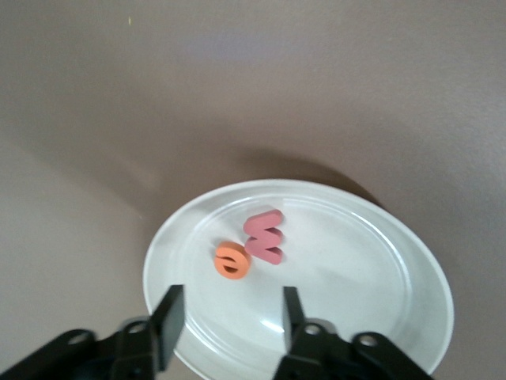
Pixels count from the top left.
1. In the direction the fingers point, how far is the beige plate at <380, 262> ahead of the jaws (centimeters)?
~2.5 cm
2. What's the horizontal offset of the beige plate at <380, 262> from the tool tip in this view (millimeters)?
Right 88 mm
